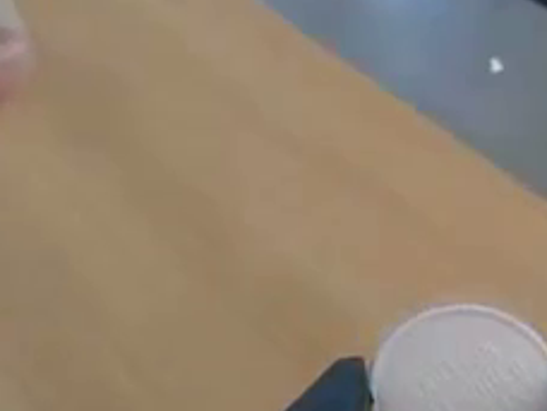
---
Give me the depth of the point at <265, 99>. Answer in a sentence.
It's 8.9 inches away.
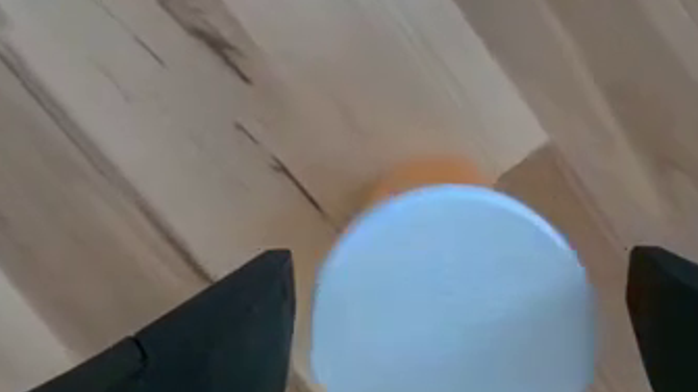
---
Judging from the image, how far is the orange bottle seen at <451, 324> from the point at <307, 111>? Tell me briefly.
Straight line: 3.5 inches.
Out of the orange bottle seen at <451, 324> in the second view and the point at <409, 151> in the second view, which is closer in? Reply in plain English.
The orange bottle seen at <451, 324> in the second view, I think.
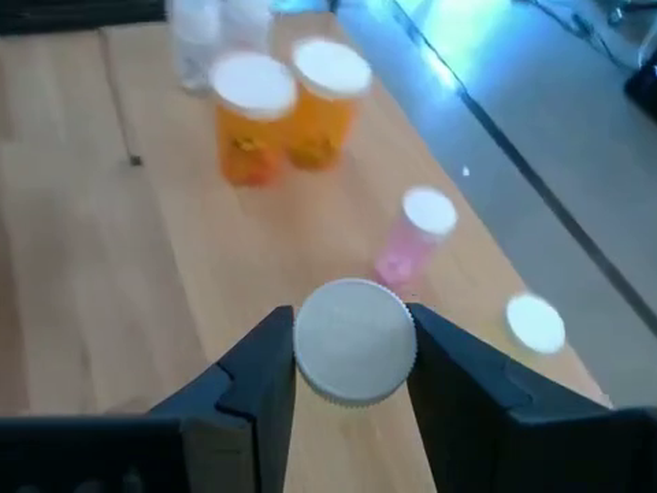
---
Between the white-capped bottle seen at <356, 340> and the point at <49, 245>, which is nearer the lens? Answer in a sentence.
The white-capped bottle seen at <356, 340> is nearer.
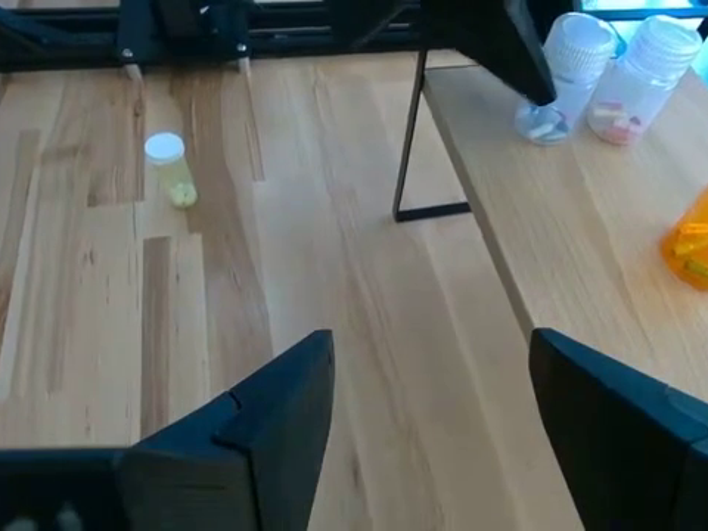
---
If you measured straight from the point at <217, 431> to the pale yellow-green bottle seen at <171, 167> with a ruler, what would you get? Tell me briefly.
Close to 13.3 inches.
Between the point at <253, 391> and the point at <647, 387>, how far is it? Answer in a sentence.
They're about 2.4 inches apart.
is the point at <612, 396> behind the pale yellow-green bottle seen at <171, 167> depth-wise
Nope
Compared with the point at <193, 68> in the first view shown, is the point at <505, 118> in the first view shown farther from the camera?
Yep
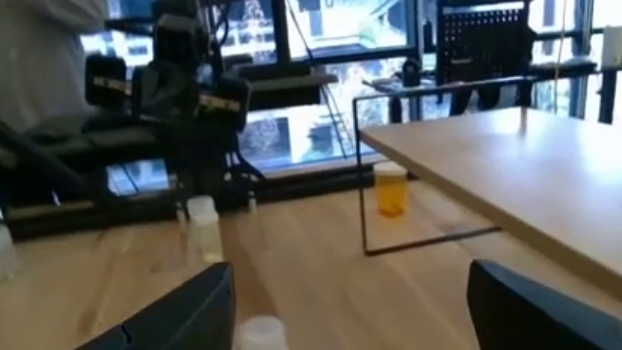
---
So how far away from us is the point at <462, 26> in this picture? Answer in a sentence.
The camera is 91.5 inches from the point at <462, 26>.
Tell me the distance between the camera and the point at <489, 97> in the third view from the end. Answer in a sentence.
The point at <489, 97> in the third view from the end sits about 85.0 inches away.
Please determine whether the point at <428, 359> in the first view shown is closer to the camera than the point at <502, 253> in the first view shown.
Yep
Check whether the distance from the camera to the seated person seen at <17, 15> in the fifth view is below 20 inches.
Nope
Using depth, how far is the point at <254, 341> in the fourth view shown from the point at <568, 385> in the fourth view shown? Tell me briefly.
~11.3 inches
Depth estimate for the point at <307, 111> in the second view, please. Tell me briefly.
Maybe 6.7 inches.
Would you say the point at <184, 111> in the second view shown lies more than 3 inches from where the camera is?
Yep
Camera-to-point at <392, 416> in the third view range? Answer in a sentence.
The depth is 8.6 inches.
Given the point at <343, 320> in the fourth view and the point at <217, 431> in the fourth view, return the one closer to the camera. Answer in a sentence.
The point at <217, 431> in the fourth view sits closer.
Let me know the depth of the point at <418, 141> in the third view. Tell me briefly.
Estimated at 13.0 inches.
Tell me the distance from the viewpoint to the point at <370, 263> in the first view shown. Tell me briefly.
7.5 inches.
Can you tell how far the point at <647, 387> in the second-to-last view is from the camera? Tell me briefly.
About 2.8 inches from the camera.
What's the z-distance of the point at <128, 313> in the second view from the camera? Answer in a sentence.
I'd say 7.2 inches.
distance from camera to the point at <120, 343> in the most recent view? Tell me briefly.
Close to 2.7 inches.
